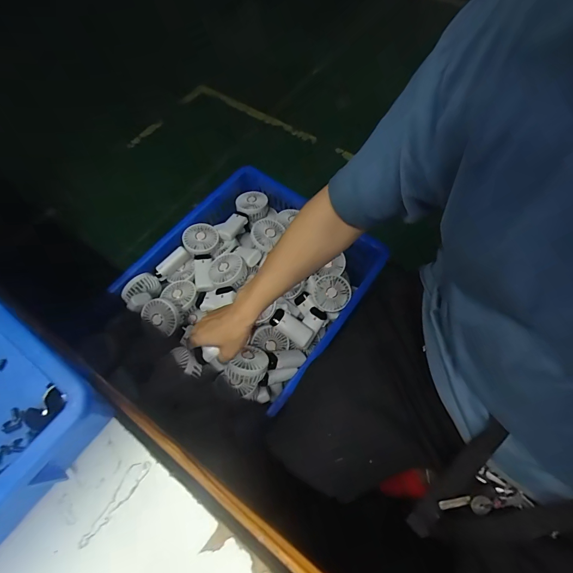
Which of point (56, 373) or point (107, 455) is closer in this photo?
point (56, 373)

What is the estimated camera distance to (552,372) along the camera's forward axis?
11.34 inches

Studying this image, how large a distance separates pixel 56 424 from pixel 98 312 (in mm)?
676

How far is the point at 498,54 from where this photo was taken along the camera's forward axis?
20.1 cm

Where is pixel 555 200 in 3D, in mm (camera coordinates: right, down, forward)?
(170, -55, 212)

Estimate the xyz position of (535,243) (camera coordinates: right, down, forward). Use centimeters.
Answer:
(18.0, -3.1, 24.2)

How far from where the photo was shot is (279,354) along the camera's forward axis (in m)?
0.754

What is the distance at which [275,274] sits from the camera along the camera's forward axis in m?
0.482

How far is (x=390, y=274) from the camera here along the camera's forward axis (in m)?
0.777

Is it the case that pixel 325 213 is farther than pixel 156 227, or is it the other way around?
pixel 156 227

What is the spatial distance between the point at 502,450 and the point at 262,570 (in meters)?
0.284

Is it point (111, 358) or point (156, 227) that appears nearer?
point (111, 358)

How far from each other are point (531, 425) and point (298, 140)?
1.628m

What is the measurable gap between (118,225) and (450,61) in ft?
4.921

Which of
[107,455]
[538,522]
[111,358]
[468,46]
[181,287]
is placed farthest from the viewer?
[181,287]

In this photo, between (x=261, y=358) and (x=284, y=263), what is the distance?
0.293 meters

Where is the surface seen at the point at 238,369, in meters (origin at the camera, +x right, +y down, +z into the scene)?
(-0.095, 0.163, 0.655)

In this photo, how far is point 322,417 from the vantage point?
0.469m

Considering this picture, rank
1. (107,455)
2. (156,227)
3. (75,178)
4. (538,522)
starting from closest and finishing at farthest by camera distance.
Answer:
(107,455) → (538,522) → (75,178) → (156,227)

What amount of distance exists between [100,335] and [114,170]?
2.899 ft

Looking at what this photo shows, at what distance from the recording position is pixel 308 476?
443mm

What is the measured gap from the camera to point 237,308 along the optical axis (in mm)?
535

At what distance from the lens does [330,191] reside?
16.94 inches
